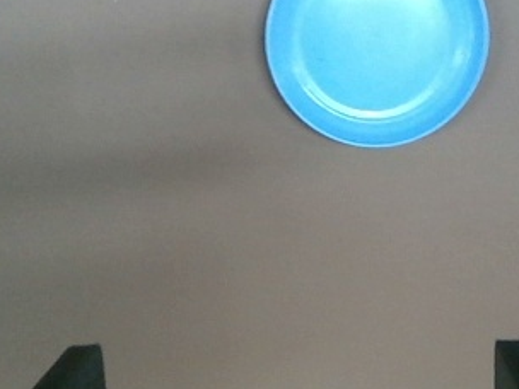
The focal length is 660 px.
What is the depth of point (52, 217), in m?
0.635
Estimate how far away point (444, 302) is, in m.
0.674
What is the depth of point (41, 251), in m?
0.643
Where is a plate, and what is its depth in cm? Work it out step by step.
Position in the image: (376, 33)
Opposite edges: (265, 35), (489, 35)
Span in pixels = 489 − 265 = 224 px
True span ≈ 19.9 cm
Depth = focal length × true span / span in pixels = 660 × 19.9 / 224 = 58.6 cm
